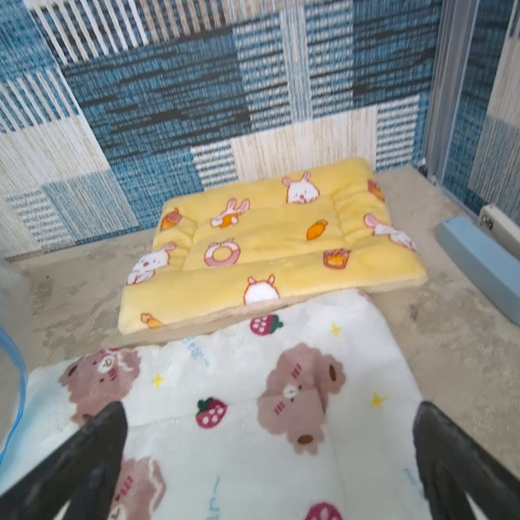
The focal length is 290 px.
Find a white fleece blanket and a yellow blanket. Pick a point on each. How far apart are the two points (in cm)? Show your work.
White fleece blanket: at (271, 408), depth ≈ 24.4 cm
Yellow blanket: at (262, 244), depth ≈ 39.6 cm
Offset in the image plane ≈ 13.5 cm
Depth offset = 39.6 - 24.4 = 15.2 cm
Distance = √(offset in the image plane² + depth offset²) = √(13.5² + 15.2²) = 20.3 cm
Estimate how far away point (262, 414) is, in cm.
24.3
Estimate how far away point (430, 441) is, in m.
0.087
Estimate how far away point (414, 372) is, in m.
0.271
